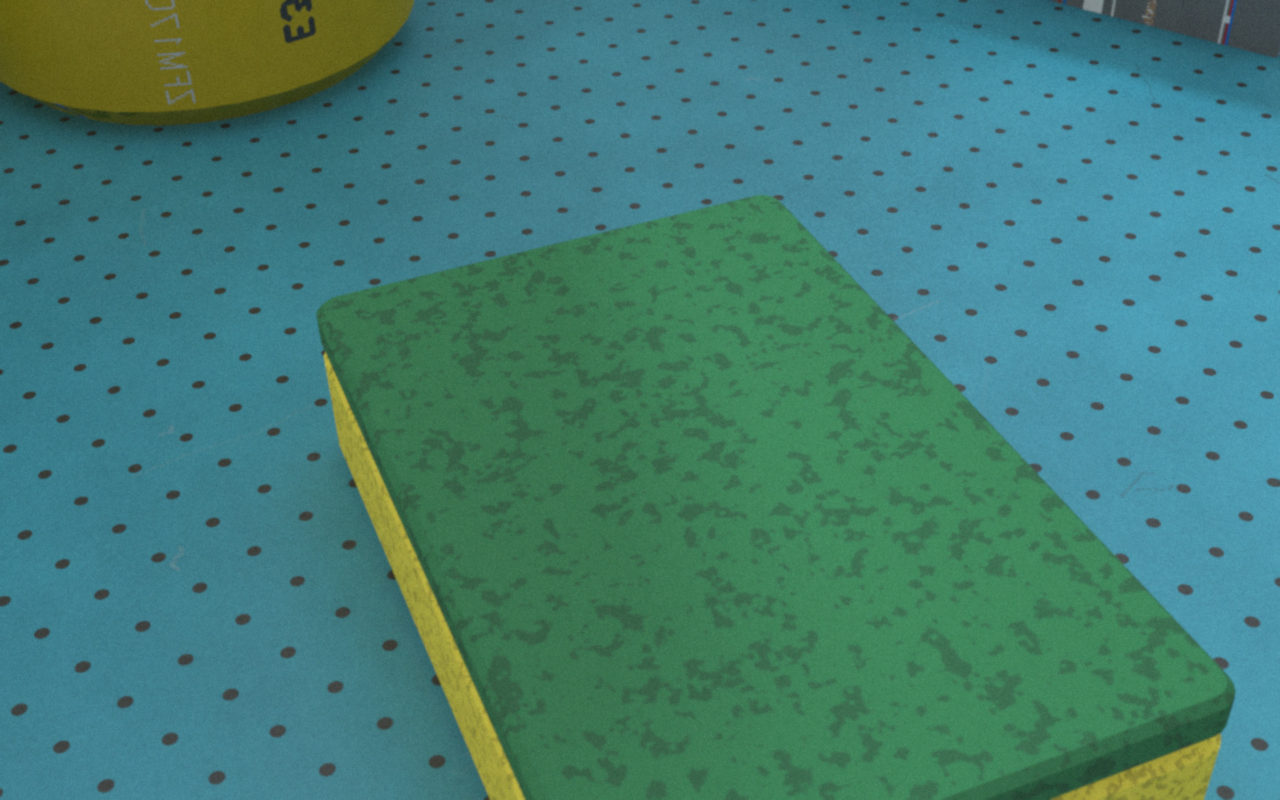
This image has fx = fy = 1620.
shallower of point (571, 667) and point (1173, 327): Point (571, 667).
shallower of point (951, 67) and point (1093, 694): Point (1093, 694).
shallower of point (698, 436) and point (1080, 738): Point (1080, 738).
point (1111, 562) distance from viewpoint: 17.3 centimetres.
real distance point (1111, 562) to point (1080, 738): 2.5 centimetres.
